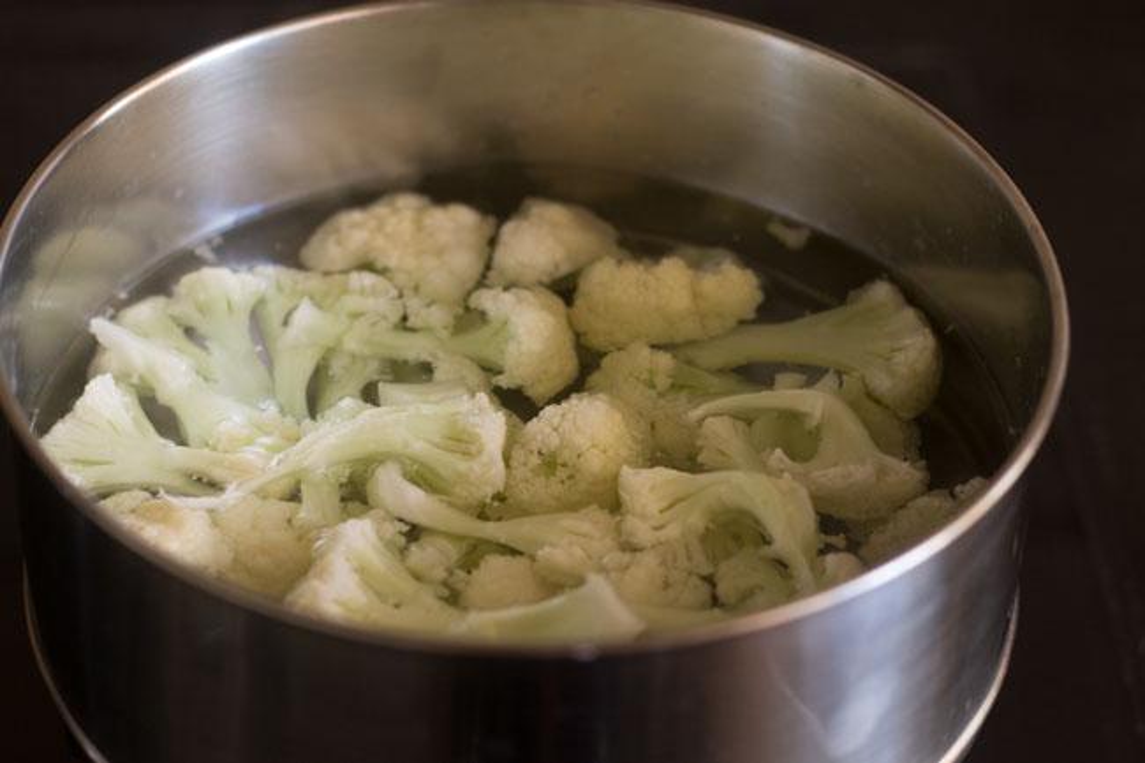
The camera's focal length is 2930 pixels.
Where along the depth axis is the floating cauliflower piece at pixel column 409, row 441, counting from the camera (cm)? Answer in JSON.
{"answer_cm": 57.6}

